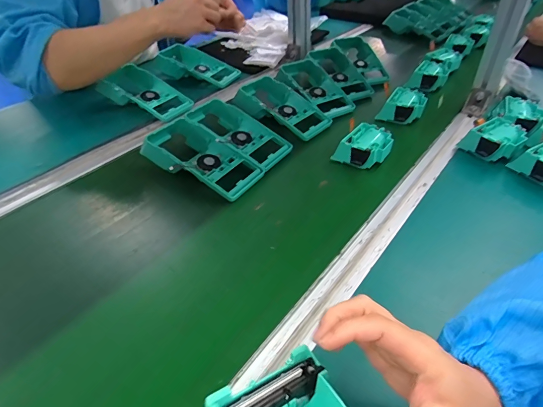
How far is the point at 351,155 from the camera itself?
52.8 cm

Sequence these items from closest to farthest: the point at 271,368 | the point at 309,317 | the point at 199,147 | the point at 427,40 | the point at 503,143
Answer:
the point at 271,368 → the point at 309,317 → the point at 503,143 → the point at 199,147 → the point at 427,40

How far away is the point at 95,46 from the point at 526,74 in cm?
77.9

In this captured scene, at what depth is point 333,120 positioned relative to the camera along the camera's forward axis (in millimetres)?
659

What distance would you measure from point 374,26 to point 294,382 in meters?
1.154

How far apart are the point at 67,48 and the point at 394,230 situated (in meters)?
0.604

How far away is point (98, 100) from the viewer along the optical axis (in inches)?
30.23

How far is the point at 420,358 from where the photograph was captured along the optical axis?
0.196 m

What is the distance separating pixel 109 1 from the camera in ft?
2.516

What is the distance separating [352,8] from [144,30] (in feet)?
2.645

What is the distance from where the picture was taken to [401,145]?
0.656m

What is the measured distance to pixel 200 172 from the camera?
52.0 cm

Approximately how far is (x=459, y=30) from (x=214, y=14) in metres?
0.792

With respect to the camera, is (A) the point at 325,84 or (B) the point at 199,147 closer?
(B) the point at 199,147

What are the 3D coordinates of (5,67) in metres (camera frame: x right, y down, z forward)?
(-0.429, -0.221, 0.613)

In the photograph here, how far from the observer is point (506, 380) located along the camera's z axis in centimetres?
21.7

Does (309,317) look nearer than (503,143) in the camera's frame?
Yes

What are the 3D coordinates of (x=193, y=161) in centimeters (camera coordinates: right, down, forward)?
(-11.5, -6.3, 53.6)

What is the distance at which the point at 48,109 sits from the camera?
77.0 centimetres

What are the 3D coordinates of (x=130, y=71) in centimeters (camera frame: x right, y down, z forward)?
(-28.5, -27.1, 75.1)

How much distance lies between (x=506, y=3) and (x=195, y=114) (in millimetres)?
618

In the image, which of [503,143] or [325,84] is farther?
[325,84]

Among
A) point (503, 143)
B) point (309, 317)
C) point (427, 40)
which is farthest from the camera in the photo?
point (427, 40)
